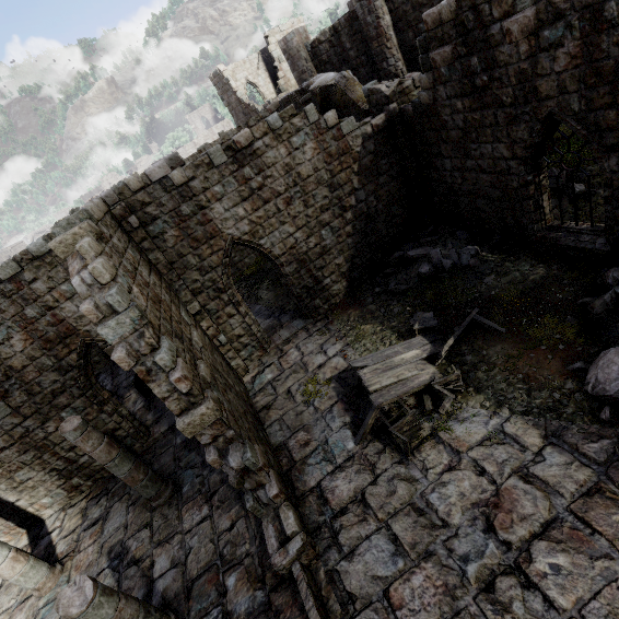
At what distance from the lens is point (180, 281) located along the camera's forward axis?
10.6 meters

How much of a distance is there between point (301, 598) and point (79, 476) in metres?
9.32

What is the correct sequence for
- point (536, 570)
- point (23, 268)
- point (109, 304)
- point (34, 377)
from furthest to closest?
point (34, 377) > point (23, 268) > point (109, 304) > point (536, 570)

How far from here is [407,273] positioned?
11665 millimetres

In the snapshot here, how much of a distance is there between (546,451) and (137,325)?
7.60 metres

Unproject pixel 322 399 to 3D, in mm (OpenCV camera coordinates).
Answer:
(363, 2511, 9818)

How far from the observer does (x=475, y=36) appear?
7.44 metres

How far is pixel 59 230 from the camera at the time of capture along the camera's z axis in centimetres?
713

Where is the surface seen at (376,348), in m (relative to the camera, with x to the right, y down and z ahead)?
(2.00, 1.14, 10.31)

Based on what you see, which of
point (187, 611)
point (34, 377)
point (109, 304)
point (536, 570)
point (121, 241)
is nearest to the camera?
point (536, 570)

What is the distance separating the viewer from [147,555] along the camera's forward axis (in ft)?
28.4

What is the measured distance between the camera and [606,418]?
585 centimetres

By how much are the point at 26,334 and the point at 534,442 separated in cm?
1260

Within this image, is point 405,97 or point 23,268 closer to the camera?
point 23,268

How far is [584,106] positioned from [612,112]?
1.66ft

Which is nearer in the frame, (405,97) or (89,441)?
(89,441)

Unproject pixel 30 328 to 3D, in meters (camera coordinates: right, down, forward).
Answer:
(-7.71, 0.51, 9.93)

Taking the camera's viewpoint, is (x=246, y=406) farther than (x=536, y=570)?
Yes

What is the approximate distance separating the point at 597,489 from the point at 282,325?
1047cm

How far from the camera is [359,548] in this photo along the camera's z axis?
6413 millimetres

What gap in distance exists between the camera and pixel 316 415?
9484mm

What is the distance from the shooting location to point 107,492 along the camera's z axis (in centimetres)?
1142

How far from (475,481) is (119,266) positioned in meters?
7.99
